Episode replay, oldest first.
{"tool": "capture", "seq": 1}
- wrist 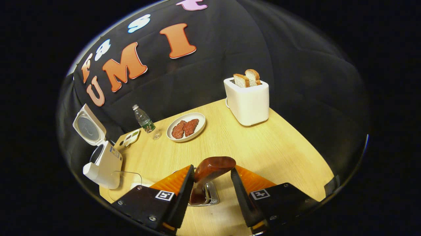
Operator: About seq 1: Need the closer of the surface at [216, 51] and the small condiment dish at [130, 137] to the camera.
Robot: surface at [216, 51]
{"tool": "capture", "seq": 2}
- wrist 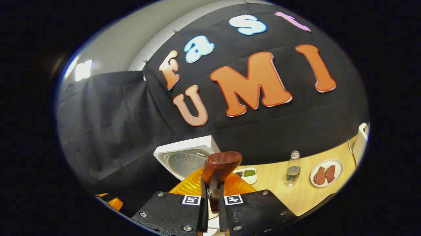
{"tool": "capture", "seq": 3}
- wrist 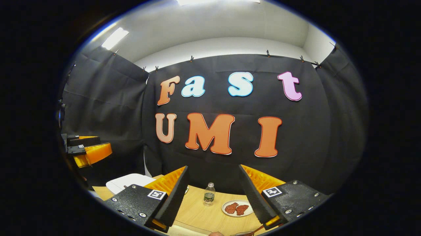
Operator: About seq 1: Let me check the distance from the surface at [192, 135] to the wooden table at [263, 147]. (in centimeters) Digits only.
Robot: 26.4
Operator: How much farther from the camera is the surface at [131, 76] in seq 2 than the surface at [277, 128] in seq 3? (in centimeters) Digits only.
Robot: 15.0
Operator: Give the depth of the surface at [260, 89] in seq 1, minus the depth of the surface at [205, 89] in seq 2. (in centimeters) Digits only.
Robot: -34.7
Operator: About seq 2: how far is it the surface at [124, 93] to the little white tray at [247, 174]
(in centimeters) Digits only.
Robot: 118.4
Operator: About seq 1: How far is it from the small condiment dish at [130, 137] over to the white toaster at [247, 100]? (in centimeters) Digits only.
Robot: 78.0
